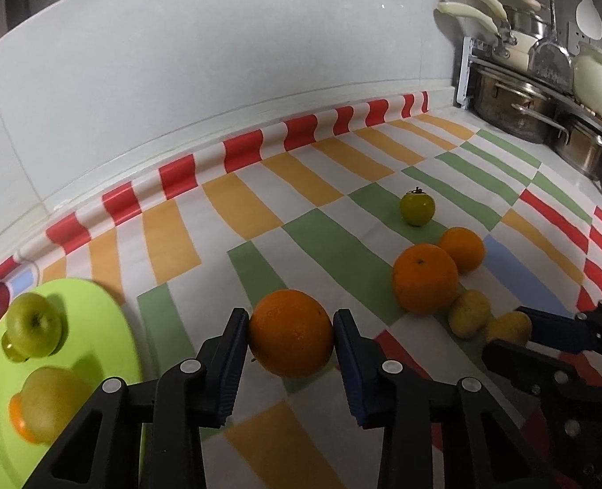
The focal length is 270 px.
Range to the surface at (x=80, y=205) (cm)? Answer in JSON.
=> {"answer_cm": 20.0}
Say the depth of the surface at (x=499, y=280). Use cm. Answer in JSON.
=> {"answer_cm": 16.5}
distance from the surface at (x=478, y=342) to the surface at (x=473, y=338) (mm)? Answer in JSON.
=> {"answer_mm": 5}
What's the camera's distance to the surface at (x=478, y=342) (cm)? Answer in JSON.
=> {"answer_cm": 13.5}
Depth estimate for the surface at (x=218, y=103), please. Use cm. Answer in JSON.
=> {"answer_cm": 25.1}
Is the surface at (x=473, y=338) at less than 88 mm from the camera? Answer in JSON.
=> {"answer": false}
